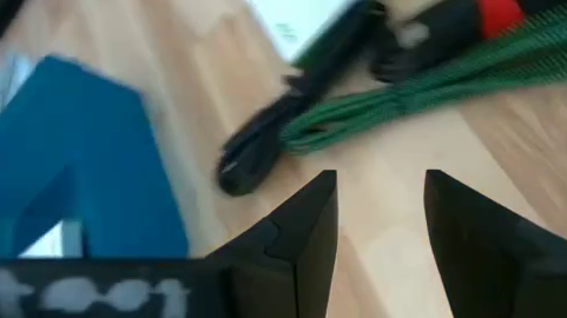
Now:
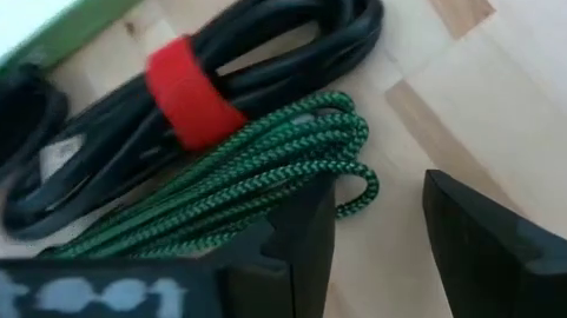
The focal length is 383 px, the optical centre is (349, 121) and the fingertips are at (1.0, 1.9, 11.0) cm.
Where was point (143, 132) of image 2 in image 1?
[468, 22]
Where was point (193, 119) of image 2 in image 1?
[499, 15]
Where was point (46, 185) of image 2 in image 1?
[408, 51]
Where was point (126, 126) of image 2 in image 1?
[461, 18]
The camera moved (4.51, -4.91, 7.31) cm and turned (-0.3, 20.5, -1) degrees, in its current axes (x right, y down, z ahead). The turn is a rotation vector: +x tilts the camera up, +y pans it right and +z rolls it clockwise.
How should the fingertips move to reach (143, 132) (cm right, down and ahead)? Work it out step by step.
Same point in image 1: (468, 22)
Lens distortion: small
With the camera's turn undone = (468, 22) rotated by (0.3, -20.5, 1) degrees = (329, 25)
Disparity in x = 329 − 143 = 186 px
Pixels from centre = 329 − 349 = -20 px
Depth = (focal length × move right − pixels from centre × move ahead) / disparity = (383 × 4.51 − (-20) × 7.31) / 186 = (1727.33 − (-146.2)) / 186 = 1873.53 / 186 = 10.1 cm
Right of the camera = (x − centre x) × depth / focal length = (143 − 349) × 10.1 / 383 = -5.4 cm
Down from the camera = (y − centre y) × depth / focal length = (132 − 121) × 10.1 / 383 = 0.3 cm
From the fingertips = (right, down, depth) − fingertips = (-5.4, 0.3, 10.1) − (1.0, 1.9, 11.0) = (-6.4, -1.6, -0.9) cm
Between the fingers? no
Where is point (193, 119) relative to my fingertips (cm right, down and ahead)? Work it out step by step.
Same point in image 1: (499, 15)
Lens distortion: small
With the camera's turn undone = (499, 15) rotated by (0.3, -20.5, 1) degrees = (357, 22)
Disparity in x = 357 − 193 = 164 px
Pixels from centre = 357 − 349 = 8 px
Depth = (focal length × move right − pixels from centre × move ahead) / disparity = (383 × 4.51 − 8 × 7.31) / 164 = (1727.33 − 58.48) / 164 = 1668.85 / 164 = 10.2 cm
Right of the camera = (x − centre x) × depth / focal length = (193 − 349) × 10.2 / 383 = -4.2 cm
Down from the camera = (y − centre y) × depth / focal length = (119 − 121) × 10.2 / 383 = -0.1 cm
From the fingertips = (right, down, depth) − fingertips = (-4.2, -0.1, 10.2) − (1.0, 1.9, 11.0) = (-5.2, -2.0, -0.8) cm
Between the fingers? no
